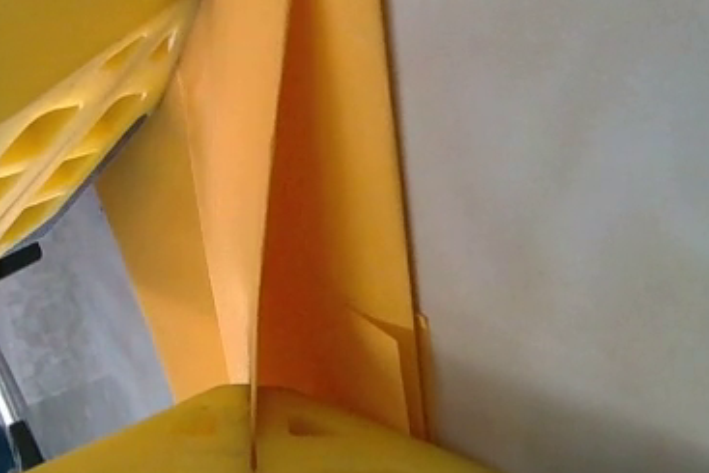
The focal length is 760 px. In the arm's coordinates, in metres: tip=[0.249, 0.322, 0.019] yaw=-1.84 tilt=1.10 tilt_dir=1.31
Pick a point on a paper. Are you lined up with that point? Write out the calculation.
Paper: at (275, 153)
Spot straight below the gripper: (329, 394)
Error right in the image ≈ -0.007 m
Error up in the image ≈ 0.032 m
Image right, in the arm's axes = (cos(yaw), sin(yaw)) = (cos(-1.84), sin(-1.84)) = (-0.266, -0.964)
Image up, in the arm's axes = (-sin(yaw), cos(yaw)) = (0.964, -0.266)
Move = error right × image right + error up × image up = -0.007 × (-0.266, -0.964) + 0.032 × (0.964, -0.266) = (0.033, -0.002) m
Goal = tip + move = (0.249, 0.322) + (0.033, -0.002) = (0.282, 0.320) m
Distance to move = √(0.033² + (-0.002)²) = 0.033 m
Lined up (within 0.02 m)? 0.033 ≥ 0.02, so no
